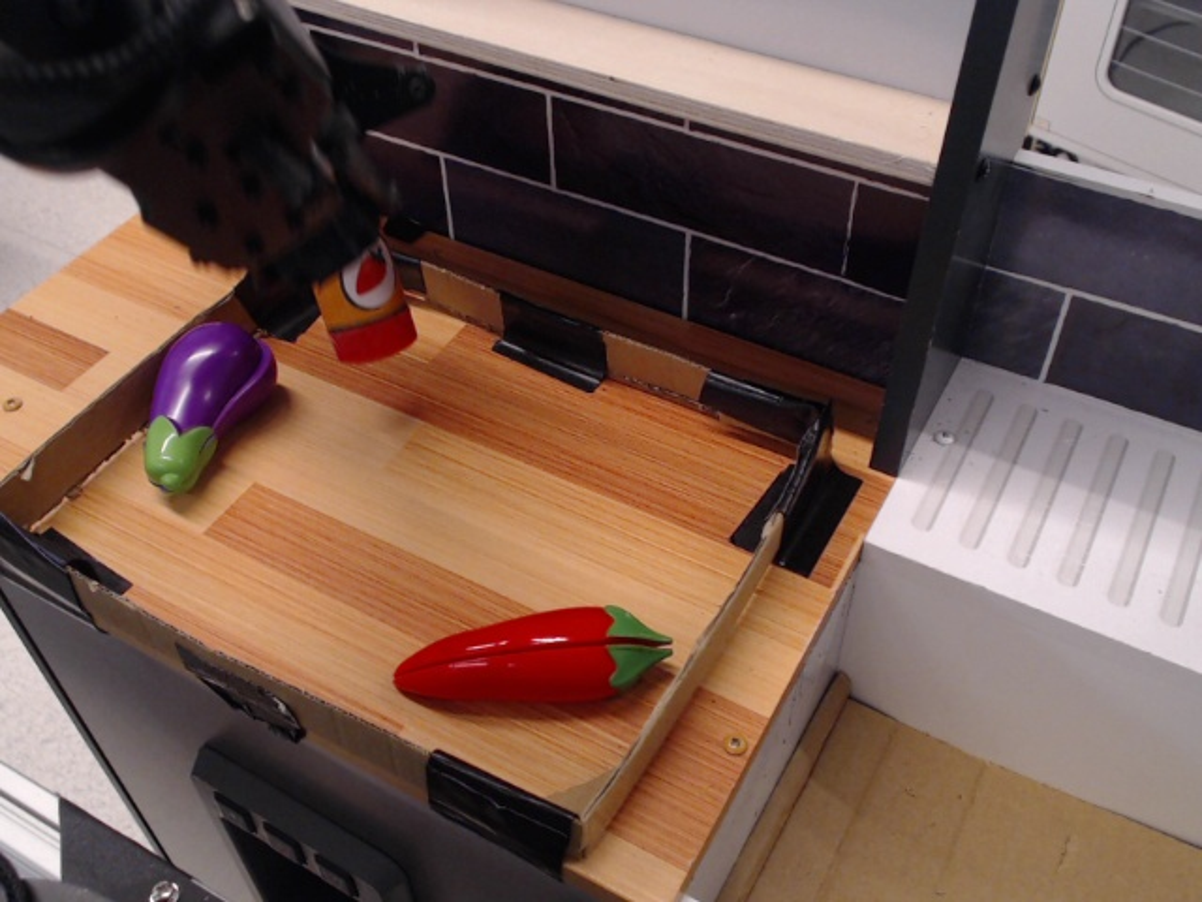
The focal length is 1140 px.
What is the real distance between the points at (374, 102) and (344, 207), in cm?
8.2
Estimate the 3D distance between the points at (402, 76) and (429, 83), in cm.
0.9
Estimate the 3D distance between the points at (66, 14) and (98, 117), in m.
0.019
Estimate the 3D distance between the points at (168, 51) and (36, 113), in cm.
2.5
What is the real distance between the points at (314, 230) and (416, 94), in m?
0.090
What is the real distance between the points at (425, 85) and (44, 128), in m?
0.202
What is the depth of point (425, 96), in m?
0.390
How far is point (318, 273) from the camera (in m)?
0.329
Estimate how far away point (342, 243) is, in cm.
32.6
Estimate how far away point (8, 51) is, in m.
0.184
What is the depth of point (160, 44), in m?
0.204
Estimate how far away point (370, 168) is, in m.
0.334
